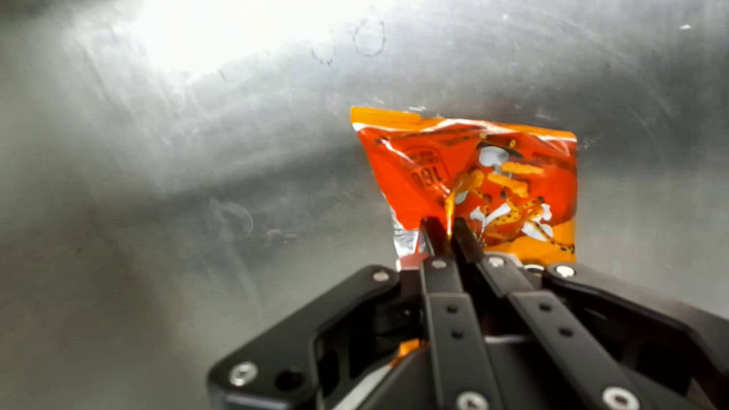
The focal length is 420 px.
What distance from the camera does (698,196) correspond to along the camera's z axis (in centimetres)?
22.8

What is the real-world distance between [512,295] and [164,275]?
7.40 inches

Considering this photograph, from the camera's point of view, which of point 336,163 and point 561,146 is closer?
point 561,146

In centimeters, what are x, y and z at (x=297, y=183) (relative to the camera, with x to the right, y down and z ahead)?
(-3.9, -1.3, 23.2)

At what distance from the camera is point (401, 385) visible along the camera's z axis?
8.4cm

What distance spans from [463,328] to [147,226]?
18.7 centimetres

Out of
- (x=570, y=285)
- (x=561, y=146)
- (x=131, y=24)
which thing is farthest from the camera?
(x=131, y=24)

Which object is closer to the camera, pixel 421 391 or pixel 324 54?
pixel 421 391

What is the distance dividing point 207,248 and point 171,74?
9.4cm

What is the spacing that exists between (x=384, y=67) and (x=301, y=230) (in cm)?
10.1

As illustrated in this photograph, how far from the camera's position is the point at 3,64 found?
0.172 metres

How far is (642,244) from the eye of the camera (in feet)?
0.791

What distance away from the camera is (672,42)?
0.651 ft

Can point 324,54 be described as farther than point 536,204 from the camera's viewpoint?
Yes

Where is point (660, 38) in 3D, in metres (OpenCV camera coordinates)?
(0.138, -0.079, 0.198)

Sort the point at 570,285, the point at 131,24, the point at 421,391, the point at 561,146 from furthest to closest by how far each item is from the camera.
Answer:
the point at 131,24, the point at 561,146, the point at 570,285, the point at 421,391

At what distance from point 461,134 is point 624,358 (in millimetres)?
93

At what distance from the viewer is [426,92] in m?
0.212

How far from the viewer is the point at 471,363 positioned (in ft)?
0.258

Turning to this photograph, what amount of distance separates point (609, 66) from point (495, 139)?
88 millimetres

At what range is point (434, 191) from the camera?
0.534 feet

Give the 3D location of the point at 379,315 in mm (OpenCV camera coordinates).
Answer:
(3, 31, 119)

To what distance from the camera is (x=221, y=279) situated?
24.2cm
